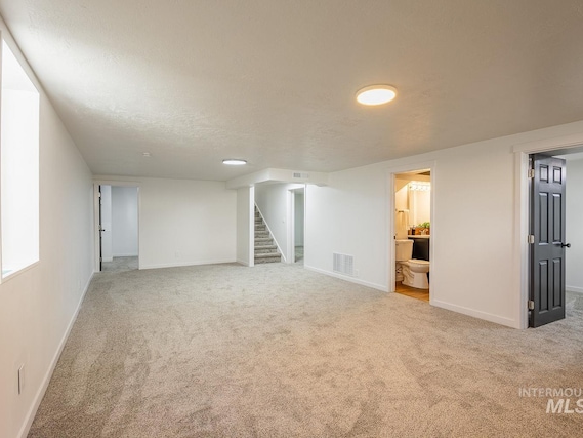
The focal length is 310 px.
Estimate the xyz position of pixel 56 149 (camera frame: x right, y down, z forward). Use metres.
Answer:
(-2.13, -0.63, 2.78)

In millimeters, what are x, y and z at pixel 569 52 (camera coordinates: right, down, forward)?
(1560, -932, 1715)

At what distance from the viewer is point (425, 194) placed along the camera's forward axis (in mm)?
6737

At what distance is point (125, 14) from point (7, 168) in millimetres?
1279

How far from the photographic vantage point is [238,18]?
56.8 inches

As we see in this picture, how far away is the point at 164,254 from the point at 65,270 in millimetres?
4447

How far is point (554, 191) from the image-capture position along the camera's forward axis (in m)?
3.69

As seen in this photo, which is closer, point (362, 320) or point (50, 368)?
point (50, 368)

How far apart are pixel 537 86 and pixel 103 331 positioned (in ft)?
14.6

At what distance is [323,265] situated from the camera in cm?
660

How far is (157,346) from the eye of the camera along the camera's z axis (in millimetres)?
2914

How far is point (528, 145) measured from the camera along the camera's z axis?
3314mm

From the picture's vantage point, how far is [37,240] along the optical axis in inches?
81.5

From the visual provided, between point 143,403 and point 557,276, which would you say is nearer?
point 143,403

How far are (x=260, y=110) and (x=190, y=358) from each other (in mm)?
2249

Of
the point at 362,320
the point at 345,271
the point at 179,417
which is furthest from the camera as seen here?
the point at 345,271

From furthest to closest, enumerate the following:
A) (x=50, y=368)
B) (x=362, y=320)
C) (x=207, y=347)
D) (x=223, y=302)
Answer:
(x=223, y=302) > (x=362, y=320) > (x=207, y=347) > (x=50, y=368)

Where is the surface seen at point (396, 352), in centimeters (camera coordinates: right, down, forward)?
(95, 122, 279)

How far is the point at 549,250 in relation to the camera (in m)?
3.60

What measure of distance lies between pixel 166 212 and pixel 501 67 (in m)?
7.19

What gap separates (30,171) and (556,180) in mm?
5262

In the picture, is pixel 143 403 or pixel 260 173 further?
pixel 260 173

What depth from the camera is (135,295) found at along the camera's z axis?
15.6 ft
